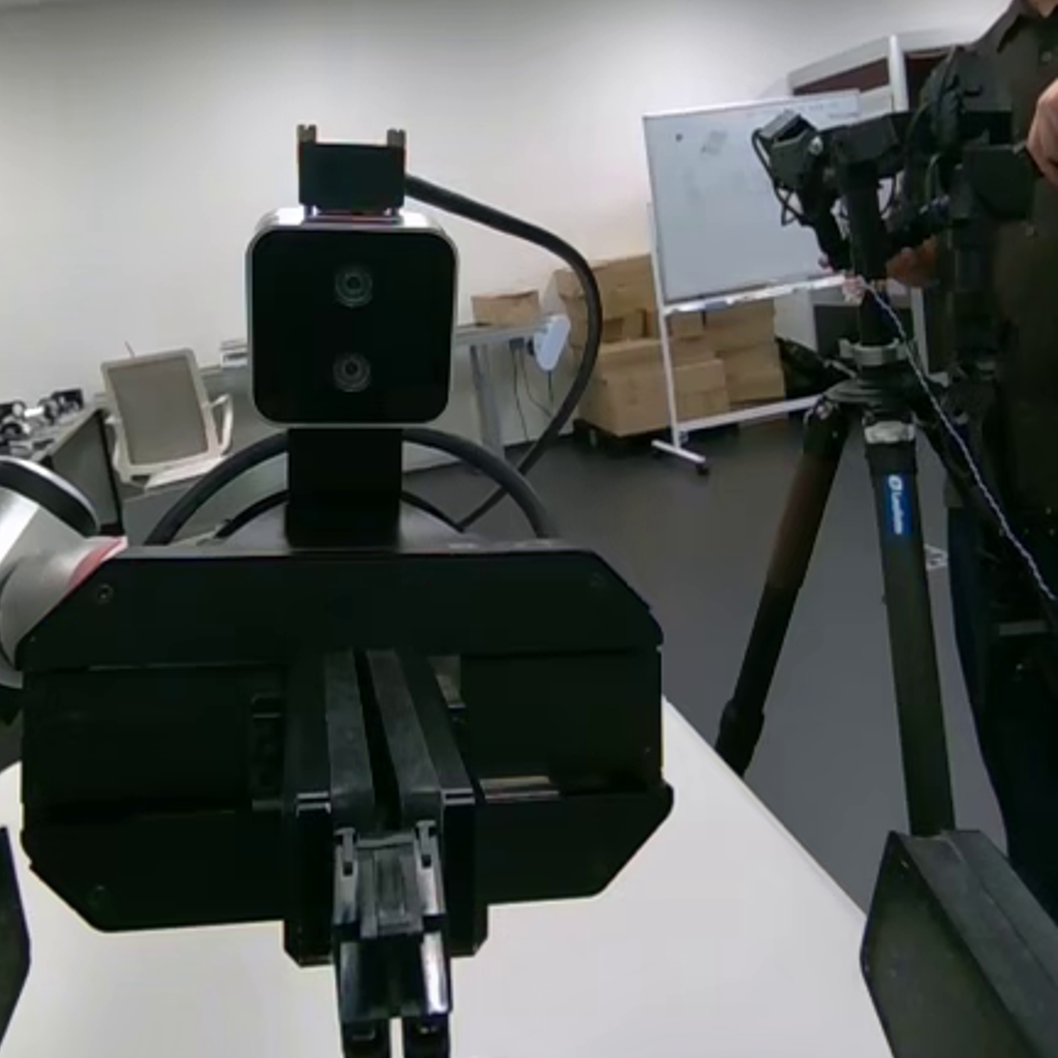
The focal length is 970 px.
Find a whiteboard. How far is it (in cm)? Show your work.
Position in the image: (713, 211)
Opposite edges: (749, 105), (769, 282)
Size in the image = sqrt((769 - 749)^2 + (282 - 105)^2) = 178 px
Physical size: about 85.5 cm
Depth = focal length * physical size / size in the image = 970 * 85.5 / 178 = 465.9 cm
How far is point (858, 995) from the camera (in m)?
0.603
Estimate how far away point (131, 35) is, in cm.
460.7
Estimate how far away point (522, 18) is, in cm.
493.9
